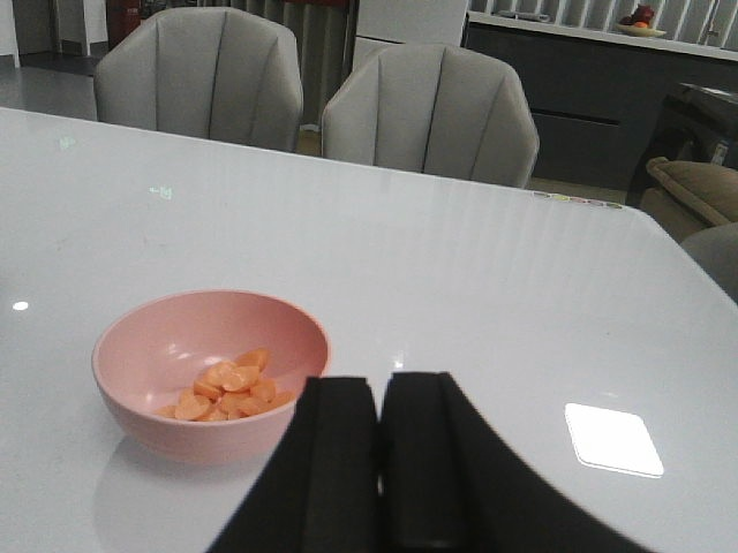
- real distance the spot at (392, 494) to the pink bowl @ (151, 421): 22.3 cm
- the spot at (263, 487) depth (from camera): 8.4 cm
- real distance the ham @ (227, 391) to the spot at (697, 107): 194.3 cm
- the spot at (263, 487) / the spot at (698, 436) distance: 43.0 cm
- distance the spot at (134, 324) to the spot at (265, 161): 53.6 cm
